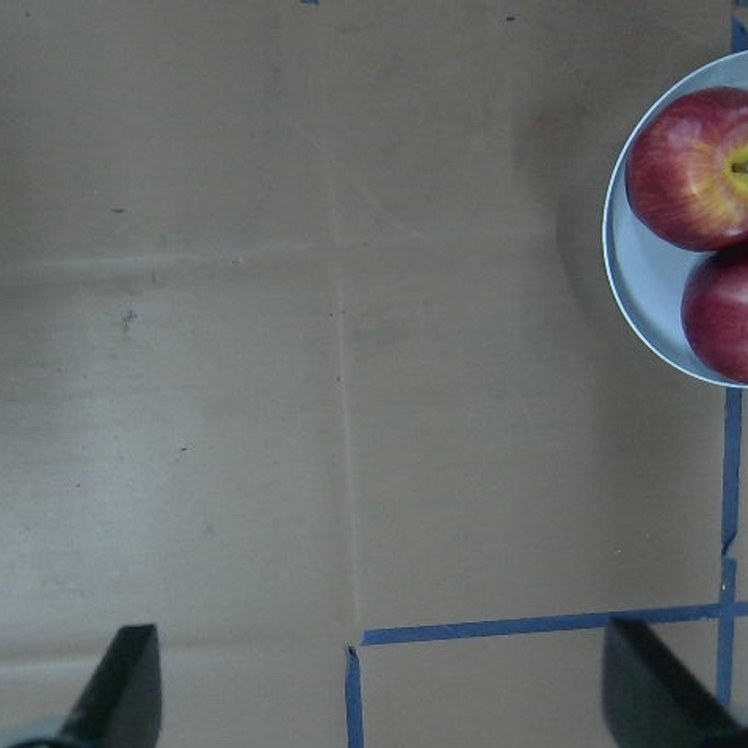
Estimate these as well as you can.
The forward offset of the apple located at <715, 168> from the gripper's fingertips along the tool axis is 19.8 centimetres.
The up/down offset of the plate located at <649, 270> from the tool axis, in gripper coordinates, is 9.2 centimetres up.
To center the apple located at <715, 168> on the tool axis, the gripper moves 17.1 centimetres to the right and 13.7 centimetres up.
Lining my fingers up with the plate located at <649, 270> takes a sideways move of 16.9 centimetres to the right.
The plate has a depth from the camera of 40.9 centimetres.
